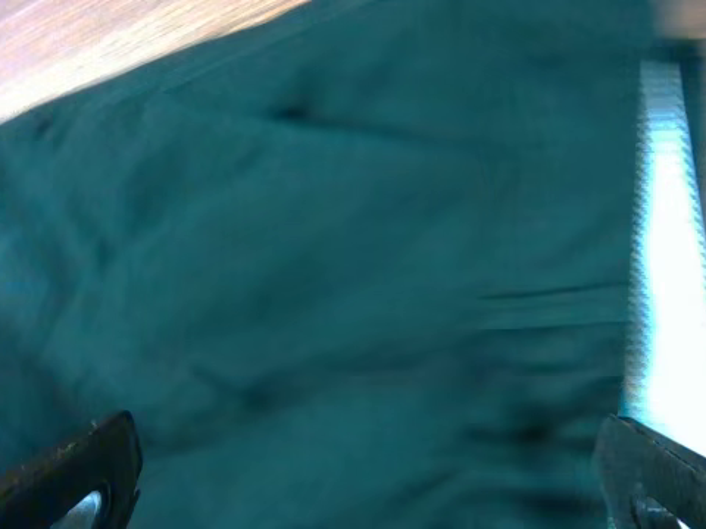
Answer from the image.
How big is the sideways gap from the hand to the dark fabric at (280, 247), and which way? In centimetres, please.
4.4 to the left
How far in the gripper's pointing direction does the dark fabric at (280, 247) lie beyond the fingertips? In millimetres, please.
124
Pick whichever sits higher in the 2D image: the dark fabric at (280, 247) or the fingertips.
the dark fabric at (280, 247)
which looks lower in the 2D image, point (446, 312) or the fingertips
the fingertips
